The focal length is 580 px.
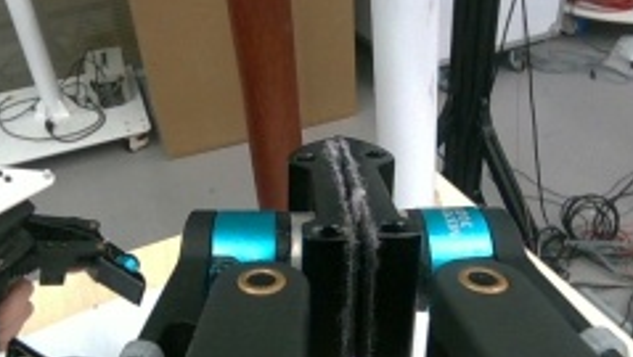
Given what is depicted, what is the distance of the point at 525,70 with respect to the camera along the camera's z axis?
245.4 centimetres

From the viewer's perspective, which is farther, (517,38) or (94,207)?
(517,38)

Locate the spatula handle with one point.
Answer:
(266, 19)

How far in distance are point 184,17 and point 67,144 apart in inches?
25.51

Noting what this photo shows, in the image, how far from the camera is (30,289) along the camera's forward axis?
15.46 inches

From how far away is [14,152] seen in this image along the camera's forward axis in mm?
1988

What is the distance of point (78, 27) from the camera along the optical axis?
2.360 m

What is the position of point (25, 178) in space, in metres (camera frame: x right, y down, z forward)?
(-0.195, 0.000, 0.371)

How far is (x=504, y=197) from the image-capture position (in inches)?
60.82

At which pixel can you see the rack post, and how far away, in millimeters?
(403, 19), 161 millimeters

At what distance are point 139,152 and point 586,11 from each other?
78.12 inches

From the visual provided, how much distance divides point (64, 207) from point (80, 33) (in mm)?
934

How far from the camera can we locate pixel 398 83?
173 millimetres

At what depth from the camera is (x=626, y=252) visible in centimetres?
150.3

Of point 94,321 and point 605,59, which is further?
point 605,59

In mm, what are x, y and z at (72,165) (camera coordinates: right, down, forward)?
(-877, -47, 2011)

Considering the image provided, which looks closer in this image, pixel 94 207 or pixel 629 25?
pixel 94 207

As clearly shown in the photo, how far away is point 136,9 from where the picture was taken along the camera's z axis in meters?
1.737
